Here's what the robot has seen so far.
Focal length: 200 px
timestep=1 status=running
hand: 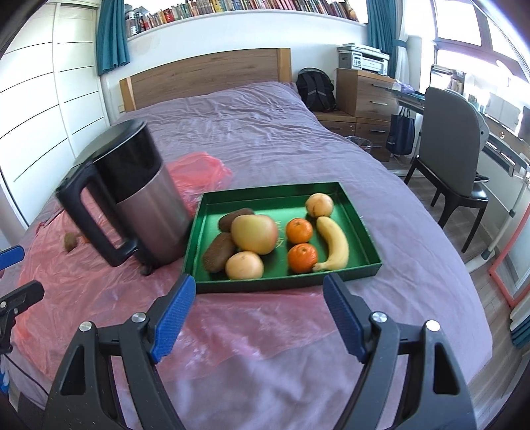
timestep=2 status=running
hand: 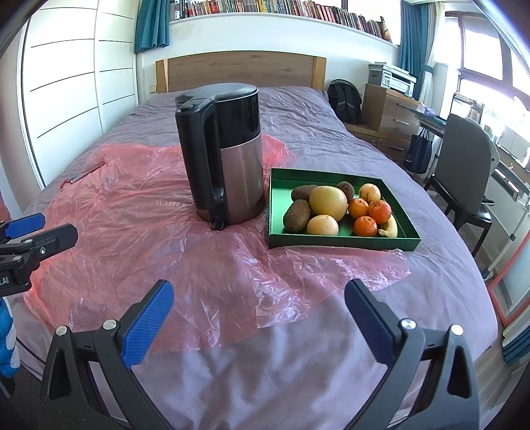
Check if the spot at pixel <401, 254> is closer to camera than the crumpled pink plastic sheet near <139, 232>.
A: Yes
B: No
A
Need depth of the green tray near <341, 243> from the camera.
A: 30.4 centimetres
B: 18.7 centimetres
A
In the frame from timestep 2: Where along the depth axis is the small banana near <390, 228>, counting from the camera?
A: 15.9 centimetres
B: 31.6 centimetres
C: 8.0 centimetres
B
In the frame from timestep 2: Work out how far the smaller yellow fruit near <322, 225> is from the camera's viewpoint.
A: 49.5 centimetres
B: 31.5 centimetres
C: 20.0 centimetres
B
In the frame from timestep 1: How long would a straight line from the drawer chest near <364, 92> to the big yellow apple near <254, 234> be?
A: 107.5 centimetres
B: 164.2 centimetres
B
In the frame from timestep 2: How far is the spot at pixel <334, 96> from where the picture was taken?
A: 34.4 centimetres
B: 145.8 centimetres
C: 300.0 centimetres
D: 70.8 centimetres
B
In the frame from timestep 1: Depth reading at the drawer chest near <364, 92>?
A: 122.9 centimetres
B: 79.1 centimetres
A
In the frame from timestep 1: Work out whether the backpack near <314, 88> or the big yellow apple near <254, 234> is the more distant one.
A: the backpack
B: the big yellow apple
A
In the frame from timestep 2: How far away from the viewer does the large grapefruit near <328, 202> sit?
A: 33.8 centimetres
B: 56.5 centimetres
A
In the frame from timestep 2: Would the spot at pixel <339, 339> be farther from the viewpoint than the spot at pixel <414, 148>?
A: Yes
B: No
B
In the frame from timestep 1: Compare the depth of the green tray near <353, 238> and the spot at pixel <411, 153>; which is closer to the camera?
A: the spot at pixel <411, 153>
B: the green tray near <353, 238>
B
